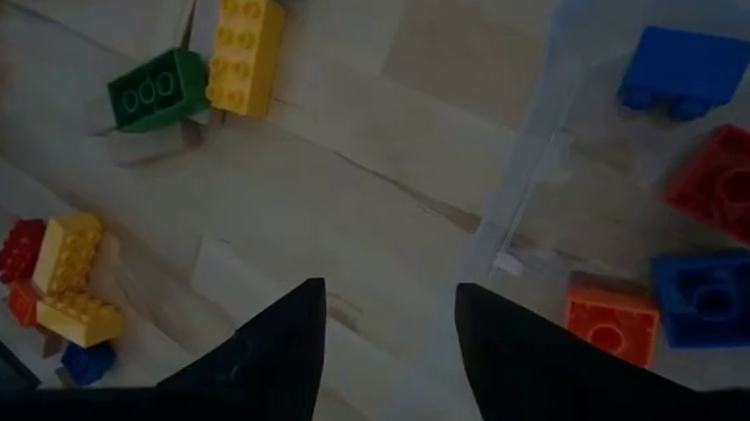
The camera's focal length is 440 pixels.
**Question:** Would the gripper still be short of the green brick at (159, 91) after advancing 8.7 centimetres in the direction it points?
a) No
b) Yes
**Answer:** b

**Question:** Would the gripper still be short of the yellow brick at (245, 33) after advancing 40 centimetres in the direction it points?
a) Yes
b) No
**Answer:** b

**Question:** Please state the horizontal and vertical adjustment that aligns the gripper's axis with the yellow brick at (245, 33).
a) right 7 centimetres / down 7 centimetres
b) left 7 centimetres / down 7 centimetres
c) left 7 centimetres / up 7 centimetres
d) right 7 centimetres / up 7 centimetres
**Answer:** c

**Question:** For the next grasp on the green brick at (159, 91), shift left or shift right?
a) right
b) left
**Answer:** b

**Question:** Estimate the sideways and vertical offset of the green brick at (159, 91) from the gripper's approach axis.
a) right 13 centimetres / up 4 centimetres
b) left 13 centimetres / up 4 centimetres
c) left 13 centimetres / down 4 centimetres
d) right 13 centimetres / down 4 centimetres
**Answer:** b

